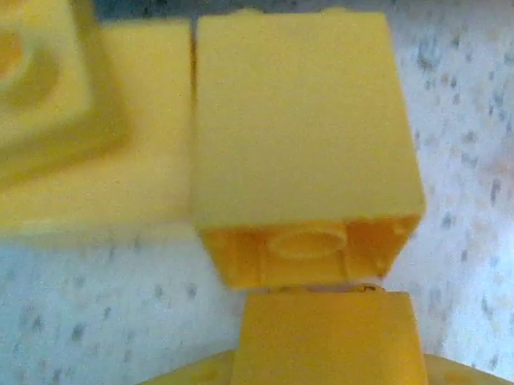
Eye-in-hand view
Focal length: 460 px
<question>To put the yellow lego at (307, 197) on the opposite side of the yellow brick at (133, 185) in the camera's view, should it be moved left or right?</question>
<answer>Left</answer>
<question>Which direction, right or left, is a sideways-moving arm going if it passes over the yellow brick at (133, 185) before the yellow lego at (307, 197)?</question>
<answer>Right</answer>
